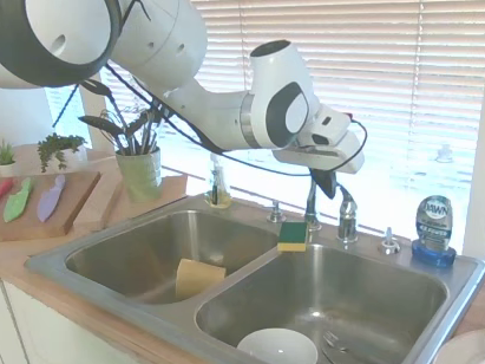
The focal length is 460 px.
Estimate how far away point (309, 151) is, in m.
0.870
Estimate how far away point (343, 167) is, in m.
0.841
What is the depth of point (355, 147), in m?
0.818
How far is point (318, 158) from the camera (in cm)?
86.8
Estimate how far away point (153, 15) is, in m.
0.468
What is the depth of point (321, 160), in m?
0.864
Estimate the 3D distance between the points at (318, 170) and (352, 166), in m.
0.105
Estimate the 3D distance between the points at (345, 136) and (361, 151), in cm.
4.5
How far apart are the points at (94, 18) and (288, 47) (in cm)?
41.0
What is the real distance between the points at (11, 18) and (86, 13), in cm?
5.1
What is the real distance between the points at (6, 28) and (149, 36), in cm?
16.8
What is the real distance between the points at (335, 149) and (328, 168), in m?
0.073
